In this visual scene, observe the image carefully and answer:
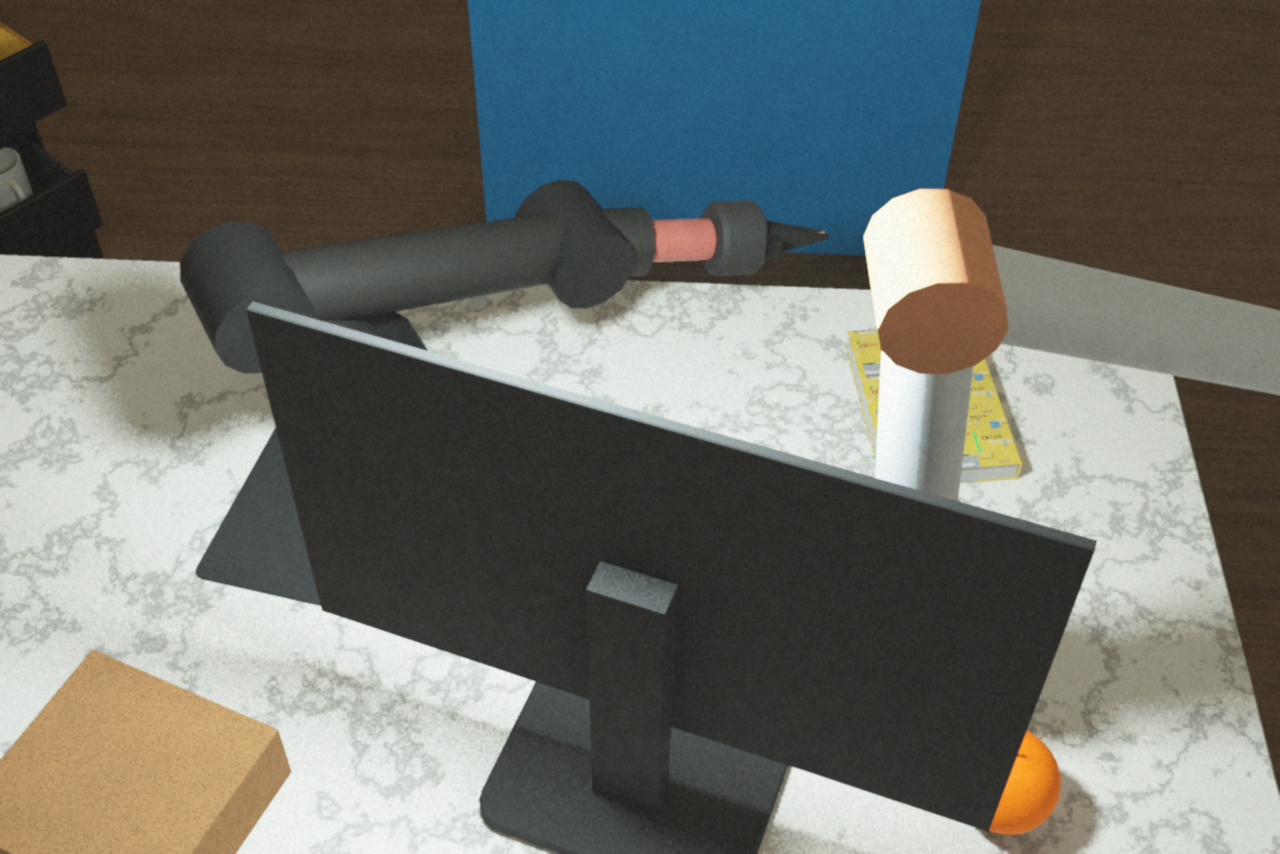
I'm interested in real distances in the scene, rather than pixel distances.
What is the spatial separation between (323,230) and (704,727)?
69.78 inches

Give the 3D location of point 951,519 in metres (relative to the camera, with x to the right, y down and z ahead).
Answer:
(0.177, 0.053, 0.870)

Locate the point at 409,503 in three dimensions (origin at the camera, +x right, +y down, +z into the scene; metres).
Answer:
(-0.160, 0.053, 1.059)

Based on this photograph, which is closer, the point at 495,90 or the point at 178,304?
the point at 178,304

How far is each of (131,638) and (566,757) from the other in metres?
0.396

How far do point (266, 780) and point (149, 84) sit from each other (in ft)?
6.983

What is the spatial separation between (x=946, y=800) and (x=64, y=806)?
0.646m

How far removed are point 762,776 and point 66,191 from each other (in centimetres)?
168.9

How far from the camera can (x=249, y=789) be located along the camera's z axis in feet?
3.829

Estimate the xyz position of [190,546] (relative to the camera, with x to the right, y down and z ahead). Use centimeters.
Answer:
(-40.6, 10.8, 138.1)

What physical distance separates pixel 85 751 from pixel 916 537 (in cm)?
67.0

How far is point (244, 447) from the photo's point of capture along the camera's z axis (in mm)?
1461

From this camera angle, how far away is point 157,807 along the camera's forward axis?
3.725ft

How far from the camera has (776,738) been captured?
110.5cm

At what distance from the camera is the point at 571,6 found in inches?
91.30

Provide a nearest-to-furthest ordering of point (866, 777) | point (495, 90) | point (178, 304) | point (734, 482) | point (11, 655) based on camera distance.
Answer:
point (734, 482) → point (866, 777) → point (11, 655) → point (178, 304) → point (495, 90)

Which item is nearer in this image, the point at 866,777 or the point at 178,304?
the point at 866,777

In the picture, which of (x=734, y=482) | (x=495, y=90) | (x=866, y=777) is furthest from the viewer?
(x=495, y=90)

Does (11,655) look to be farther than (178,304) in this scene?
No

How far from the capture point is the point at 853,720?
41.42 inches

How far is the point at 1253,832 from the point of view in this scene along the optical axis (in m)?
1.202

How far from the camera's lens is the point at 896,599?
94.0 centimetres

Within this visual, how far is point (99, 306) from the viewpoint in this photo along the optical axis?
1.588 m
